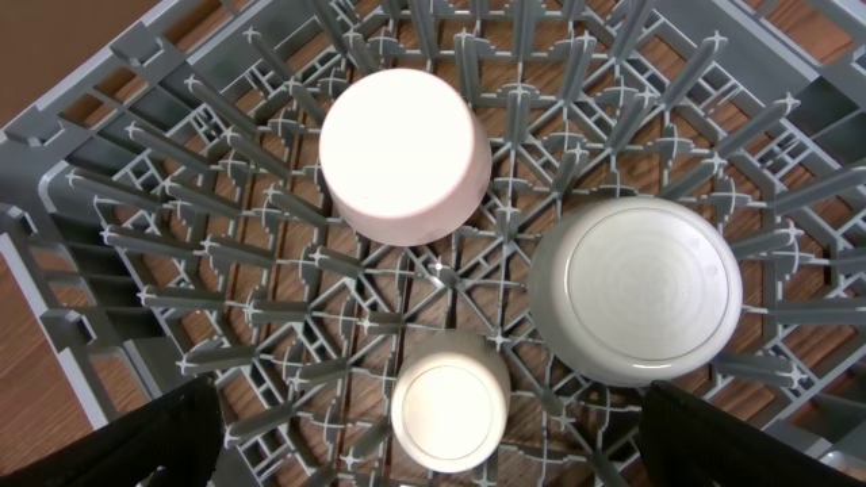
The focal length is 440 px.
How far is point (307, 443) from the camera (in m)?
0.33
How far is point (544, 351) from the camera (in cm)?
31.3
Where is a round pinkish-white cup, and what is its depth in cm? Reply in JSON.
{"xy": [403, 148], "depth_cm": 26.8}
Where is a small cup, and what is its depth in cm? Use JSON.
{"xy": [452, 390], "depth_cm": 21.6}
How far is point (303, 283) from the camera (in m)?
0.33
